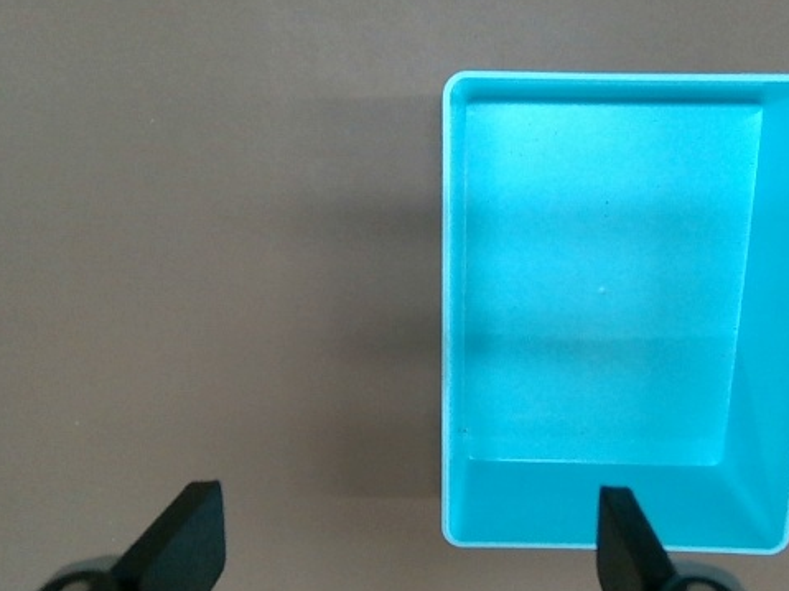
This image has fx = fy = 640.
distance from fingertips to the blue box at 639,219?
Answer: The Euclidean distance from the gripper fingertips to the blue box at 639,219 is 14.5 inches.
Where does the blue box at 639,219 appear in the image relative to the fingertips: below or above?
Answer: The blue box at 639,219 appears above the fingertips in the image.
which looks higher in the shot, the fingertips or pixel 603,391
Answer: In the shot, pixel 603,391 appears higher than the fingertips.
